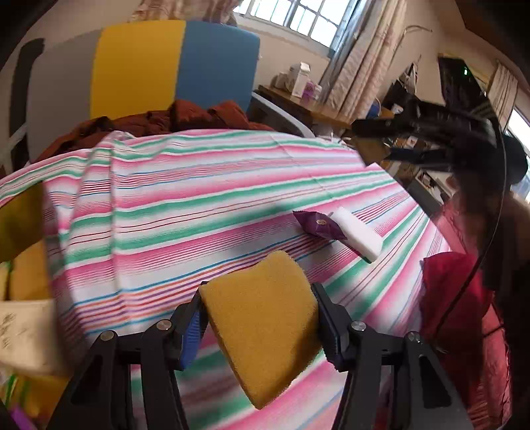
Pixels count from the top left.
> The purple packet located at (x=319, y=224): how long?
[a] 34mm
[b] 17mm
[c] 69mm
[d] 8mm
c
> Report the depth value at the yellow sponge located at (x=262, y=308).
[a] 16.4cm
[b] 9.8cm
b
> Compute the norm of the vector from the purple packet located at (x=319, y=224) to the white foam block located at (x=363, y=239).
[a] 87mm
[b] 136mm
a
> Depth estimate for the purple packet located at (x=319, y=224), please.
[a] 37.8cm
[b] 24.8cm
b
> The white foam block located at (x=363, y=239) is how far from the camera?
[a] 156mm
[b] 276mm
b
